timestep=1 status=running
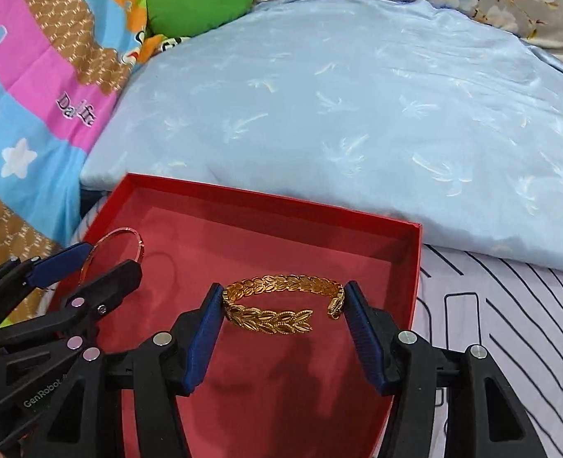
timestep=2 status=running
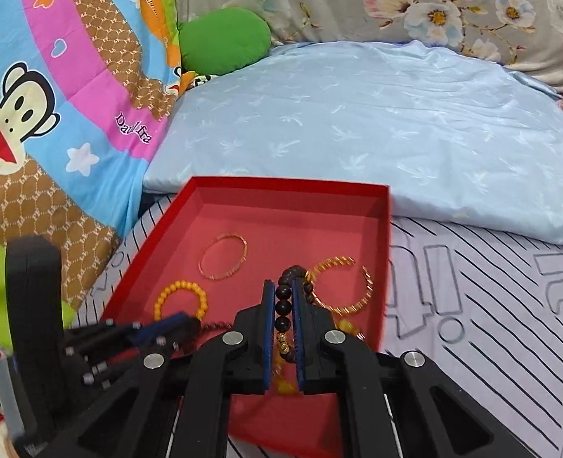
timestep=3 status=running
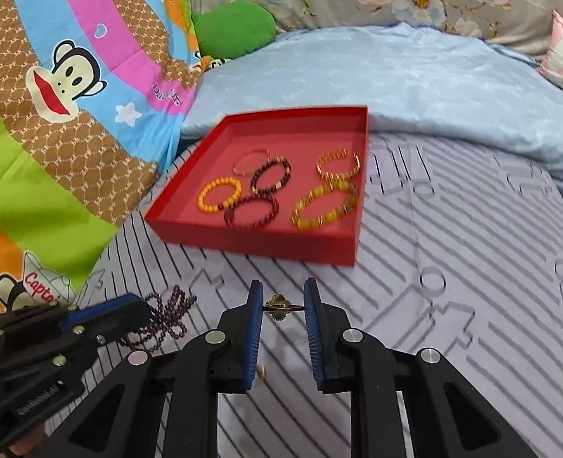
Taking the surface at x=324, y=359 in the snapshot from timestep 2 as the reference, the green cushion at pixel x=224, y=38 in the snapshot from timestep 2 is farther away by 59 cm.
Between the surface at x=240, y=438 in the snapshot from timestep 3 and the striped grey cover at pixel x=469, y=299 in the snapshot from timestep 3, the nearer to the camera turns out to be the surface at x=240, y=438 in the snapshot from timestep 3.
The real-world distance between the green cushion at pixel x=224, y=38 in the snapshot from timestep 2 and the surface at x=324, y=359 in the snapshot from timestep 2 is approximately 92 cm.
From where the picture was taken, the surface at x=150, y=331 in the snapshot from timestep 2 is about 16 cm away.
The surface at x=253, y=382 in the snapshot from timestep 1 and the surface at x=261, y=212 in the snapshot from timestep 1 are 12 cm apart.
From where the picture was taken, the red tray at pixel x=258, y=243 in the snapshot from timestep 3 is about 24 cm away.
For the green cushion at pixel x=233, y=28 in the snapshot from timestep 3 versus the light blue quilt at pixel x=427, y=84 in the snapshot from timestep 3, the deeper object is the green cushion.
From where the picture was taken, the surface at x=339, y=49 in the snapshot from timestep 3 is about 61 cm away.
